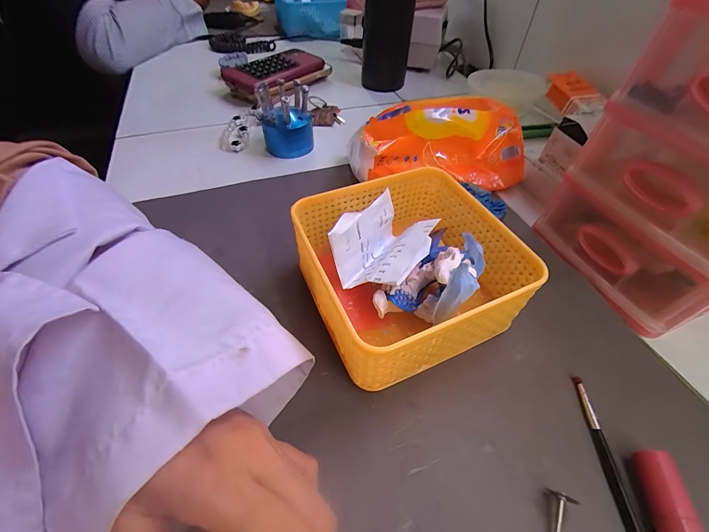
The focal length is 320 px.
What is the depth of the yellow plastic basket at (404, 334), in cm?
23.5
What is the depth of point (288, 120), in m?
0.35
